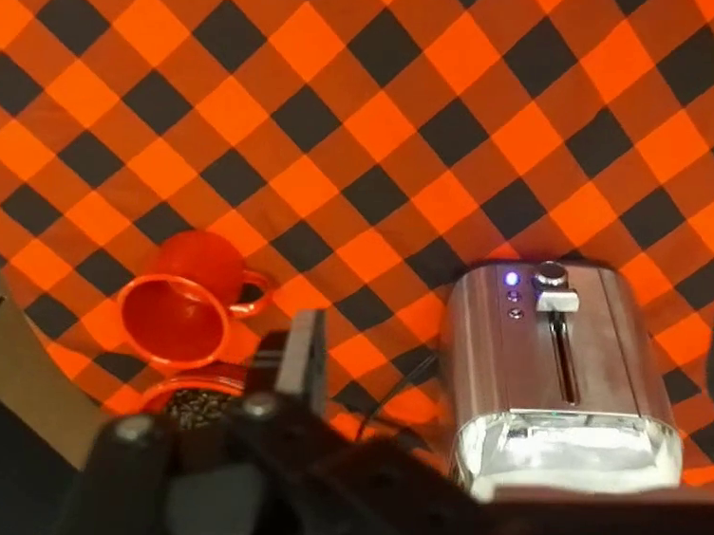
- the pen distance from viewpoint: not in frame
- the lit bluish light at (512, 277) distance from the surface at (190, 225): 10.7 inches
- can see the round knob: YES
